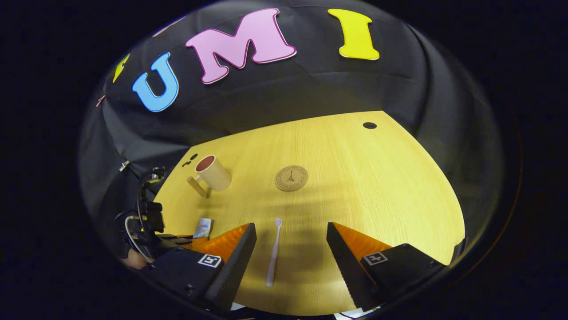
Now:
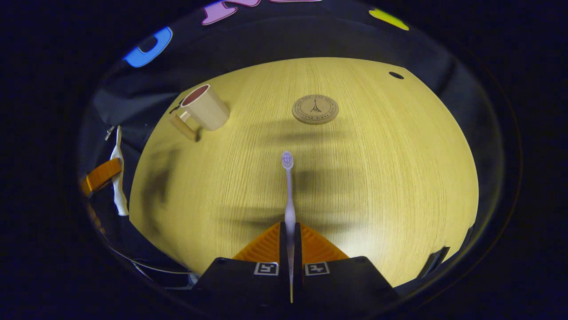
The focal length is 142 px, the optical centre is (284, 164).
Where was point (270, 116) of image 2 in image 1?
[259, 185]
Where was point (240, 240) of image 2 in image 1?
hidden
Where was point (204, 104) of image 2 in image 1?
[212, 171]
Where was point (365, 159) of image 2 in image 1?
[324, 215]
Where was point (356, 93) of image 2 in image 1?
[326, 158]
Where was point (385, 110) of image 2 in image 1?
[348, 170]
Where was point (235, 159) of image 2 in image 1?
[234, 215]
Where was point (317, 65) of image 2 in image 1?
[299, 131]
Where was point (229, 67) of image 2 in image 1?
[230, 132]
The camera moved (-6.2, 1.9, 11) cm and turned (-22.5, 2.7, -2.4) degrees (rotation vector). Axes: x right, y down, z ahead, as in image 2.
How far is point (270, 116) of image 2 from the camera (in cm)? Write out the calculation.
Match in image 1: (259, 185)
Lens distortion: too large to triangulate
Depth by eye ≈ 28.2 cm
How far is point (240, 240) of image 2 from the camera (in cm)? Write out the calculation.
Match in image 1: hidden, so can't triangulate
Depth by eye ≈ 18.6 cm
